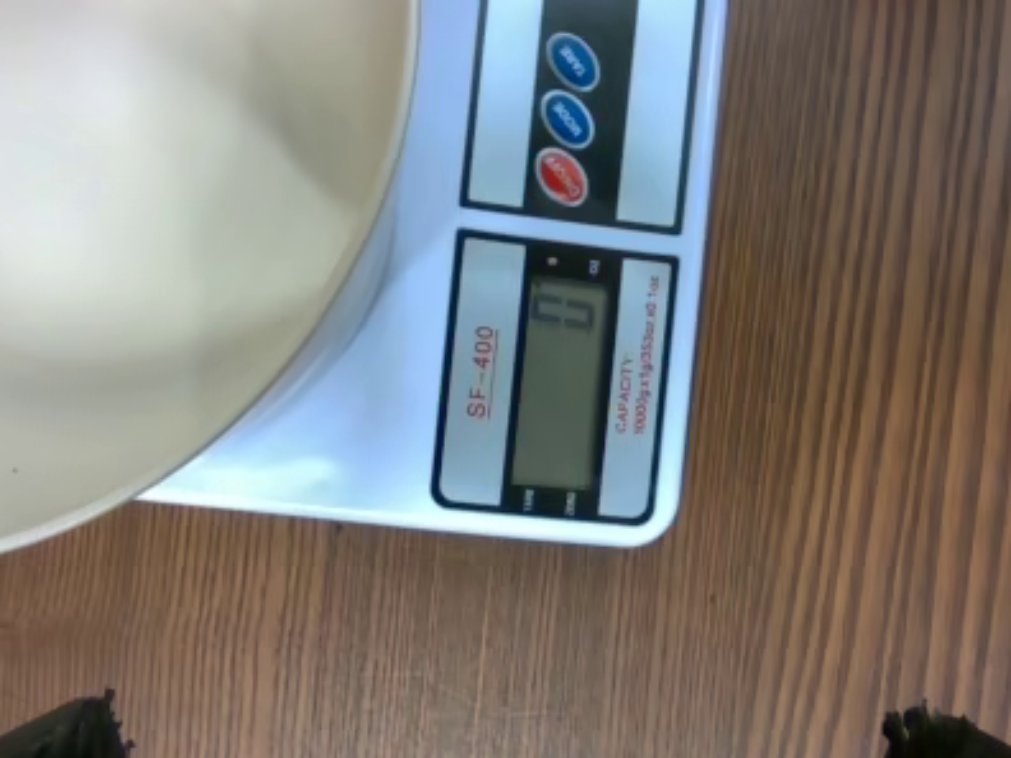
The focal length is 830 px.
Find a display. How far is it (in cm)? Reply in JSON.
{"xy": [557, 419], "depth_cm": 20.4}
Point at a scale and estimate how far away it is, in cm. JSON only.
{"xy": [488, 419], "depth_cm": 20.3}
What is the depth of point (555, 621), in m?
0.225
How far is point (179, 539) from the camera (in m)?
0.225
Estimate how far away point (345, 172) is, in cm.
17.7
